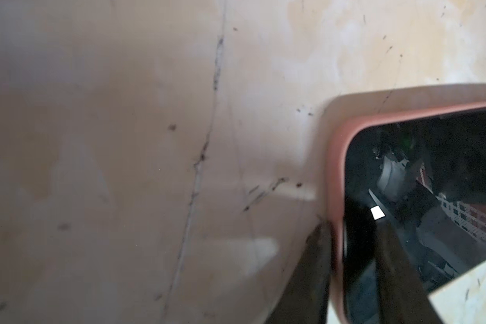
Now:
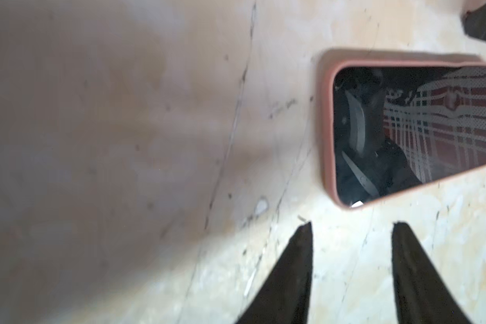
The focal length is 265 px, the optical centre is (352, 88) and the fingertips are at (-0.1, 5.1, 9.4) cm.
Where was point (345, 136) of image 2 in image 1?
[365, 230]
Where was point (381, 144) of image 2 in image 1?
[409, 231]
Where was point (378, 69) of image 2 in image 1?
[404, 124]
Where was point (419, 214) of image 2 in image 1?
[447, 298]
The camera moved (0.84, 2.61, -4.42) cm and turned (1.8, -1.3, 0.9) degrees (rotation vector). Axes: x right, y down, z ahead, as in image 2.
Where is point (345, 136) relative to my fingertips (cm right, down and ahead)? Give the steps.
Same point in image 1: (365, 230)
Lens distortion: small
Without the rotation = (365, 230) rotated by (-1.8, 1.3, -0.9) degrees = (374, 241)
Shift in y = 241 - 136 = 105 px
Pixels from centre = 241 - 88 = 153 px
Depth = (focal length * move down - pixels from centre * move ahead) / shift = (265 * 2.61 - 153 * (-4.42)) / 105 = (691.65 - (-676.26)) / 105 = 1367.91 / 105 = 13.0 cm
Right of the camera: about -0.4 cm
Down from the camera: about 2.2 cm
Offset = (right, down, depth) - fingertips = (-0.4, 2.2, 13.0) - (-0.1, 5.1, 9.4) = (-0.3, -2.9, 3.6) cm
Between the fingers? no
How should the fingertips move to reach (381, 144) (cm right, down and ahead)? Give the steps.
Same point in image 1: (409, 231)
Lens distortion: small
Without the rotation = (409, 231) rotated by (-1.8, 1.3, -0.9) degrees = (419, 242)
Shift in y = 242 - 144 = 98 px
Pixels from centre = 242 - 88 = 154 px
Depth = (focal length * move down - pixels from centre * move ahead) / shift = (265 * 2.61 - 154 * (-4.42)) / 98 = (691.65 - (-680.68)) / 98 = 1372.33 / 98 = 14.0 cm
Right of the camera: about 1.5 cm
Down from the camera: about 2.7 cm
Offset = (right, down, depth) - fingertips = (1.5, 2.7, 14.0) - (-0.1, 5.1, 9.4) = (1.6, -2.4, 4.6) cm
Between the fingers? no
